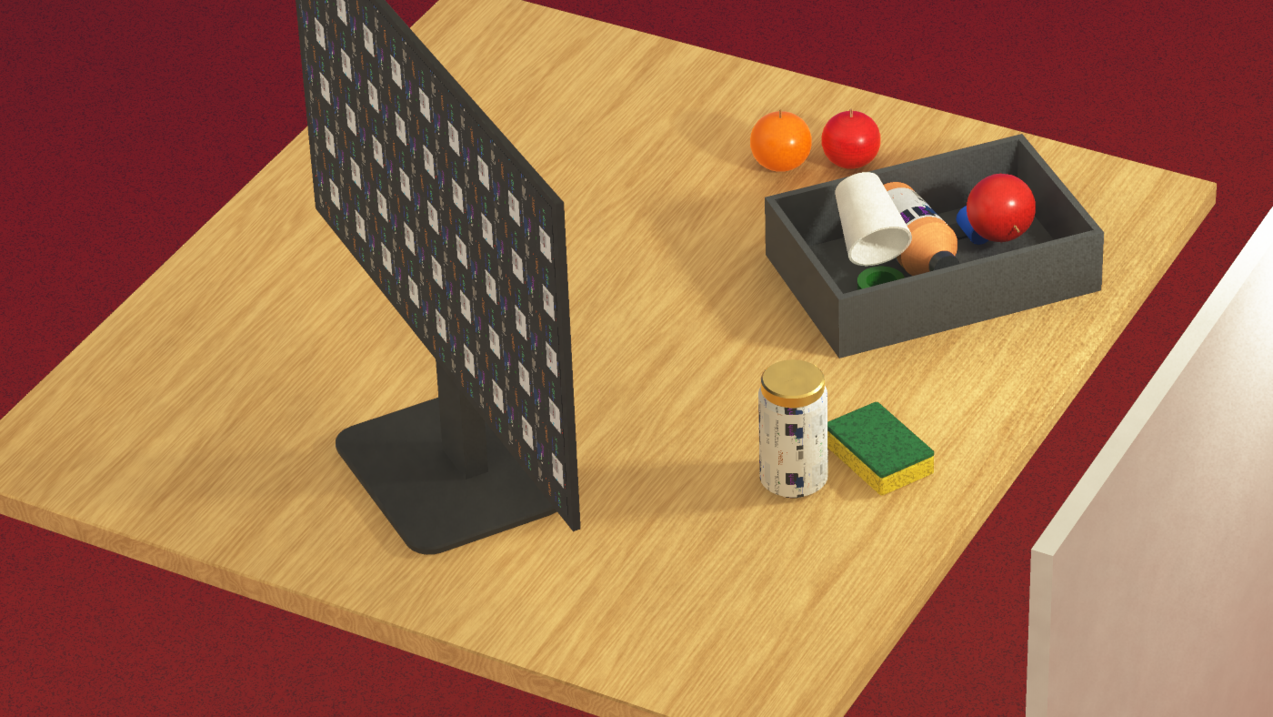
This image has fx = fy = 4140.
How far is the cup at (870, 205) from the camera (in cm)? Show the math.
Real size ≈ 9.8 cm
Edges: (862, 173), (884, 262)
Size in pixels = sqrt((884 - 862)^2 + (262 - 173)^2) = 92 px
Distance from the camera = focal length * real size / size in pixels = 4140 * 9.8 / 92 = 441.0 cm
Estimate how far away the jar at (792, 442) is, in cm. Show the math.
Real size ≈ 13.8 cm
Edges: (792, 359), (792, 497)
Size in pixels = 497 - 359 = 138 px
Distance from the camera = focal length * real size / size in pixels = 4140 * 13.8 / 138 = 414.0 cm
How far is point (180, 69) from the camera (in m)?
6.088
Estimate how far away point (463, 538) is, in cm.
404.8
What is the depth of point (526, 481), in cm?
411.5
